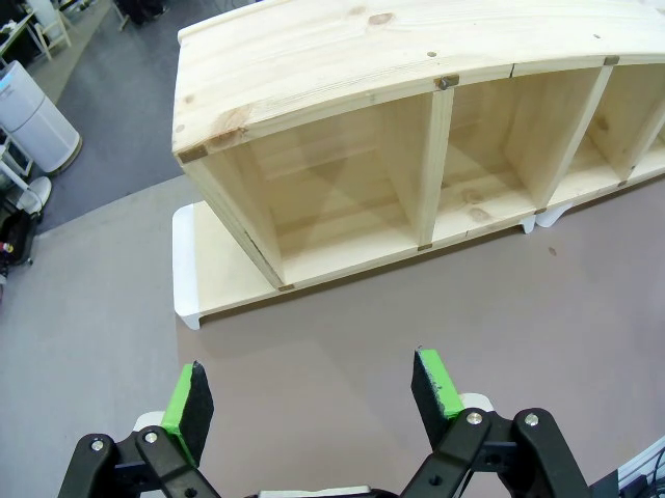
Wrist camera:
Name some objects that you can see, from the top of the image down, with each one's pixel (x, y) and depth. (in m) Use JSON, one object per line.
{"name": "white cylindrical air purifier", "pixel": [32, 121], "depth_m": 1.445}
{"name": "wooden cubby shelf", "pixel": [321, 142], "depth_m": 0.522}

